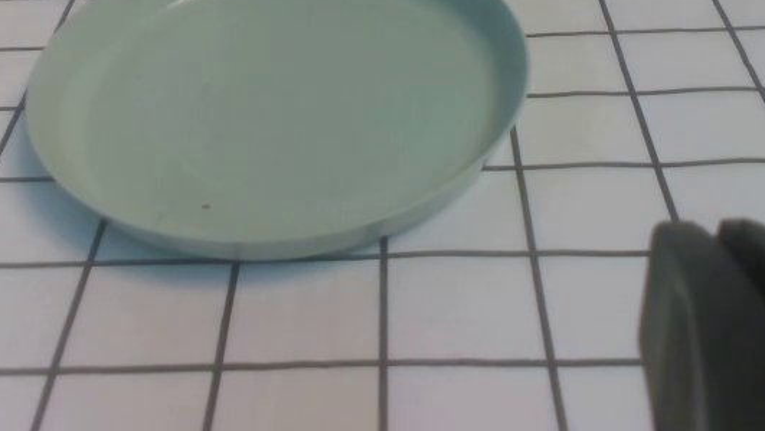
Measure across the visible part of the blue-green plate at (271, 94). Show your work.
Actual span ≈ 18.7 cm
Edges: (29, 125), (528, 66)
Apparent span = √((528 − 29)² + (125 − 66)²) = 502 px
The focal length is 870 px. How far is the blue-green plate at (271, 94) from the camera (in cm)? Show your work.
Depth = focal length × actual span ÷ apparent span = 870 × 18.7 ÷ 502 = 32.4 cm
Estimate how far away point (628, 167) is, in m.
0.317
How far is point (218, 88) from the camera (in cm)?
35.5
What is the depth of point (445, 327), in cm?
26.7
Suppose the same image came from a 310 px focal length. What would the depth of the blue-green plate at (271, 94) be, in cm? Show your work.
Depth = focal length × actual span ÷ apparent span = 310 × 18.7 ÷ 502 = 11.5 cm
